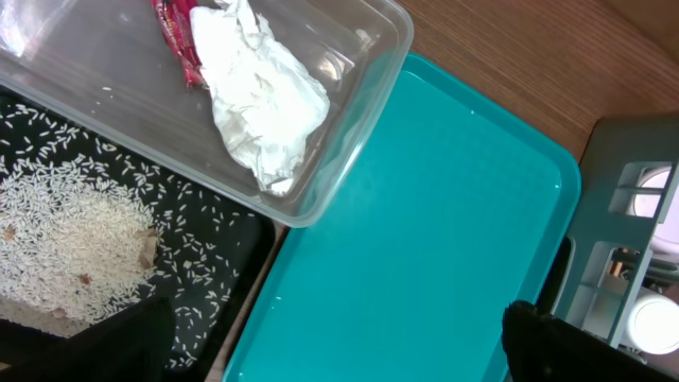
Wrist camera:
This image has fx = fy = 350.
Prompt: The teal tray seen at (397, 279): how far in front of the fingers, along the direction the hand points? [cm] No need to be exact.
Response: 23 cm from the fingertips.

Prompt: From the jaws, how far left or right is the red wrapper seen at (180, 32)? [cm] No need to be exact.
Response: Approximately 13 cm to the left.

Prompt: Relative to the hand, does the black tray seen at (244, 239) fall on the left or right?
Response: The black tray seen at (244, 239)? left.

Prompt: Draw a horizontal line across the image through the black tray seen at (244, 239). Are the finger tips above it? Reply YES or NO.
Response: NO.

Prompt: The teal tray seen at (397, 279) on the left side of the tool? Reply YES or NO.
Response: NO

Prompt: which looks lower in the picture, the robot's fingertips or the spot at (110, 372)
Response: The spot at (110, 372) is lower in the picture.

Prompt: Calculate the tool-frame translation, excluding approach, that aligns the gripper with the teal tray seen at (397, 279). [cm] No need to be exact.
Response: To center the teal tray seen at (397, 279) on the tool axis, the gripper moves 6 cm to the right and 18 cm down.

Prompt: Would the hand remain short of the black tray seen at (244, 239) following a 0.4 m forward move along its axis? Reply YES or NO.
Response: NO

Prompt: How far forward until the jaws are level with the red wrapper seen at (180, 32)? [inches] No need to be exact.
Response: 9 in or so.

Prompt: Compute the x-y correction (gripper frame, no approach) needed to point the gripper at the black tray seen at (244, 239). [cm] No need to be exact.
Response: You'd move 9 cm to the left and 12 cm down.

